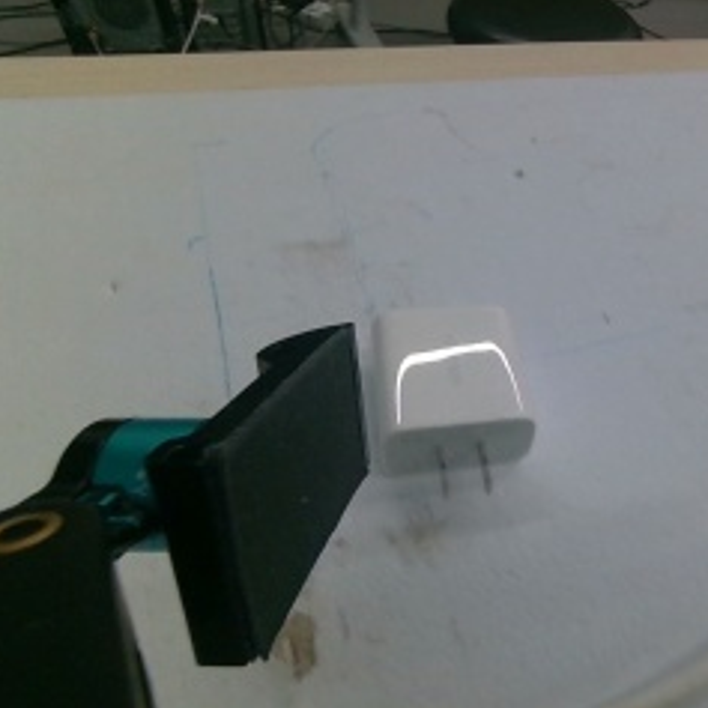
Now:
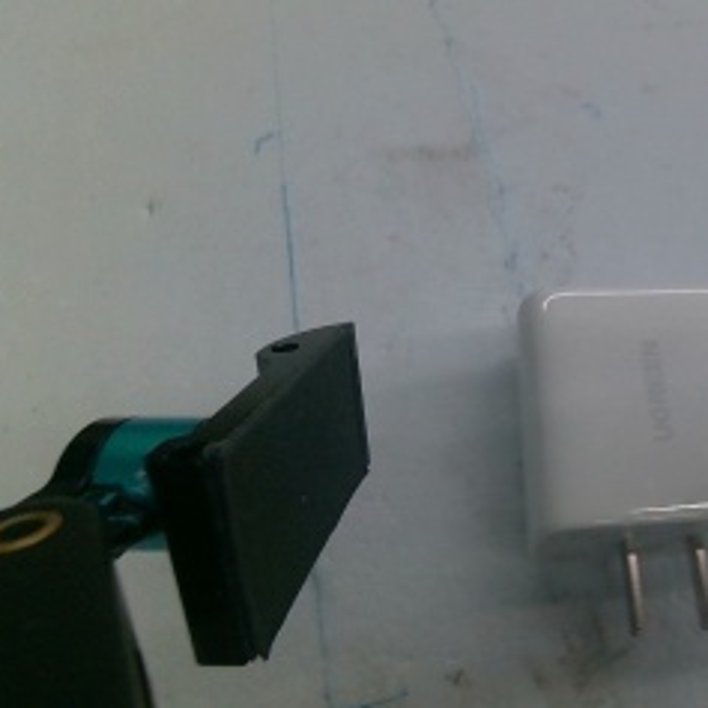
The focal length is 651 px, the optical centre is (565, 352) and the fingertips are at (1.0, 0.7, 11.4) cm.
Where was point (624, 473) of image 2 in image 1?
[433, 402]
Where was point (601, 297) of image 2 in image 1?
[420, 312]
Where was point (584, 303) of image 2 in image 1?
[409, 316]
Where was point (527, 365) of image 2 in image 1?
[375, 351]
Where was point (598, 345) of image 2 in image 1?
[418, 336]
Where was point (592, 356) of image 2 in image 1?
[414, 343]
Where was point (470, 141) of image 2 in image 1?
[342, 237]
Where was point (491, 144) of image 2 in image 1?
[356, 238]
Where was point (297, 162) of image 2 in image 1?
[220, 254]
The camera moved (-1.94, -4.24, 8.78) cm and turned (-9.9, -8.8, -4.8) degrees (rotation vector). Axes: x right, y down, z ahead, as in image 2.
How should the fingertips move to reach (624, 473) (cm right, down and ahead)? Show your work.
Match in image 1: (433, 402)
Lens distortion: small
Corrected for the turn = (433, 402) rotated by (9.9, 8.8, 4.8) degrees = (536, 282)
Disparity in y = 282 − 473 = -191 px
Pixels from centre = 282 − 352 = -70 px
Depth = (focal length × move down − pixels from centre × move ahead) ÷ disparity = (651 × (-4.24) − (-70) × 8.78) ÷ (-191) = (-2760.24 − (-614.6)) ÷ (-191) = -2145.64 ÷ (-191) = 11.2 cm
Right of the camera = (x − centre x) × depth ÷ focal length = (624 − 565) × 11.2 ÷ 651 = 1.0 cm
Down from the camera = (y − centre y) × depth ÷ focal length = (473 − 352) × 11.2 ÷ 651 = 2.1 cm
From the fingertips = (right, down, depth) − fingertips = (1.0, 2.1, 11.2) − (1.0, 0.7, 11.4) = (0.0, 1.4, -0.2) cm
Between the fingers? maybe
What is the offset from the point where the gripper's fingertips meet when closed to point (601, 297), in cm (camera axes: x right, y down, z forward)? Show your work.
Match in image 1: (420, 312)
Lens distortion: small
Corrected for the turn = (420, 312) rotated by (9.9, 8.8, 4.8) degrees = (528, 191)
Disparity in y = 191 − 297 = -106 px
Pixels from centre = 191 − 352 = -161 px
Depth = (focal length × move down − pixels from centre × move ahead) ÷ disparity = (651 × (-4.24) − (-161) × 8.78) ÷ (-106) = (-2760.24 − (-1413.58)) ÷ (-106) = -1346.66 ÷ (-106) = 12.7 cm
Right of the camera = (x − centre x) × depth ÷ focal length = (601 − 565) × 12.7 ÷ 651 = 0.7 cm
Down from the camera = (y − centre y) × depth ÷ focal length = (297 − 352) × 12.7 ÷ 651 = -1.1 cm
From the fingertips = (right, down, depth) − fingertips = (0.7, -1.1, 12.7) − (1.0, 0.7, 11.4) = (-0.3, -1.8, 1.3) cm
Between the fingers? no
